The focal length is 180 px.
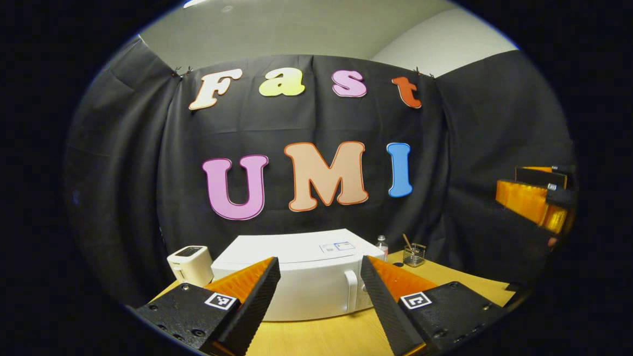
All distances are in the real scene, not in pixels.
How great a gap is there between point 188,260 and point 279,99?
0.837 m

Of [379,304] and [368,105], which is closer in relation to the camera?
[379,304]

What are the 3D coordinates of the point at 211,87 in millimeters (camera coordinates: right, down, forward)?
(-559, -555, 681)

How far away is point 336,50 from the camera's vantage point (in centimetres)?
151.1

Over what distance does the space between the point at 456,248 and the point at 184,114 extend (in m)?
1.739

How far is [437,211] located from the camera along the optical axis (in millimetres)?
803

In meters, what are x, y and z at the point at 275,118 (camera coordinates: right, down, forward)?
(-0.179, -0.295, 0.704)

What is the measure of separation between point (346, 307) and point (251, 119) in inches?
32.74

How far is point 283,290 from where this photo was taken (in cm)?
28.7

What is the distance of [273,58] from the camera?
78.1 centimetres

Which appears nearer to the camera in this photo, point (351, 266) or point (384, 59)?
point (351, 266)

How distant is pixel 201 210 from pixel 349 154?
69.2 cm

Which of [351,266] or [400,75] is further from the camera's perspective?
[400,75]

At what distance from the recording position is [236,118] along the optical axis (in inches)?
26.65

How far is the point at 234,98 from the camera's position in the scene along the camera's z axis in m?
0.691

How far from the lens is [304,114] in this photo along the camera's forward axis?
724 millimetres

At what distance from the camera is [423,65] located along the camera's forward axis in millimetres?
1158
